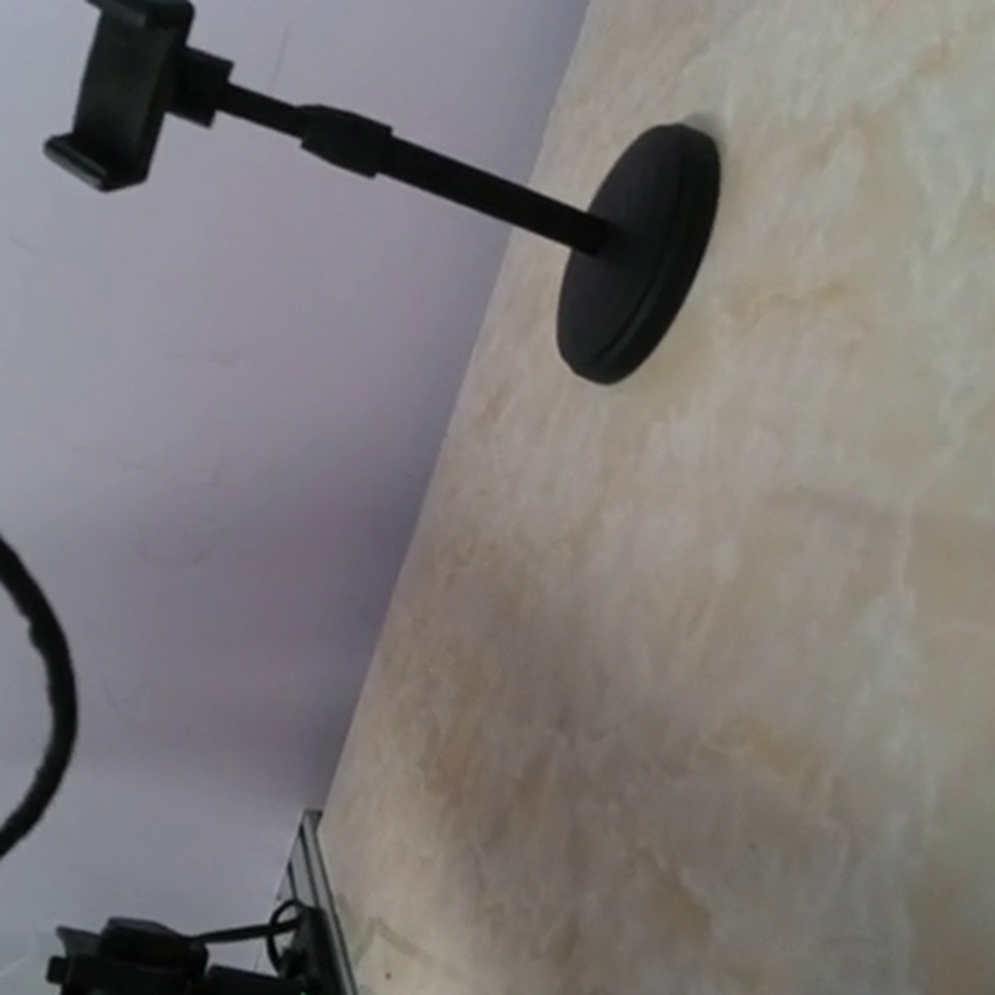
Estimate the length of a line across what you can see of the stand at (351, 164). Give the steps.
Real size ~ 23.6 cm
Opposite edges: (83, 82), (697, 271)
Size in the image = sqrt((697 - 83)**2 + (271 - 82)**2) = 642 px
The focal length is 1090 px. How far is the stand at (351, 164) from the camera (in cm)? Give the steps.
Depth = focal length * real size / size in the image = 1090 * 23.6 / 642 = 40.1 cm
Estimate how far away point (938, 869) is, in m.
0.199
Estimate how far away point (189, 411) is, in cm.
70.5
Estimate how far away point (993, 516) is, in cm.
21.5
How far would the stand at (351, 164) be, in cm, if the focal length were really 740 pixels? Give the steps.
Depth = focal length * real size / size in the image = 740 * 23.6 / 642 = 27.2 cm
